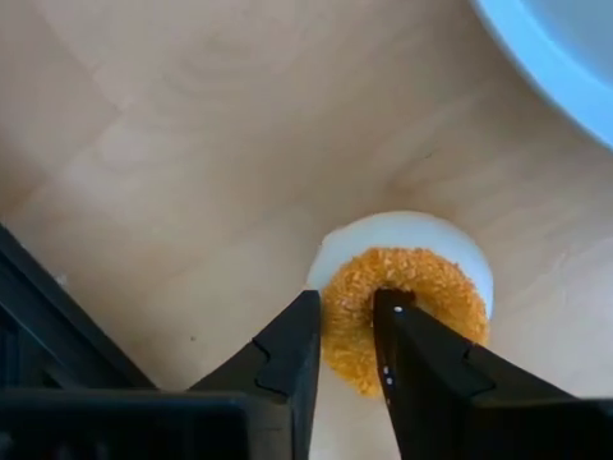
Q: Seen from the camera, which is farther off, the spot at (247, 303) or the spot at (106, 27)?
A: the spot at (247, 303)
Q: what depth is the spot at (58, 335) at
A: around 12.5 centimetres
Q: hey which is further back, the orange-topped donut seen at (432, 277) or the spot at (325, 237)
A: the spot at (325, 237)
